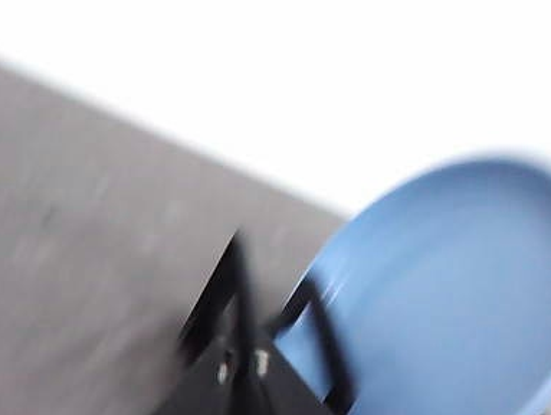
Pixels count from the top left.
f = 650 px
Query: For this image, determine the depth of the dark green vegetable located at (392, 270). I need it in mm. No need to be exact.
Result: I can't see the dark green vegetable here.
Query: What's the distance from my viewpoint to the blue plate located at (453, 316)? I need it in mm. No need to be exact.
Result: Approx. 358 millimetres.
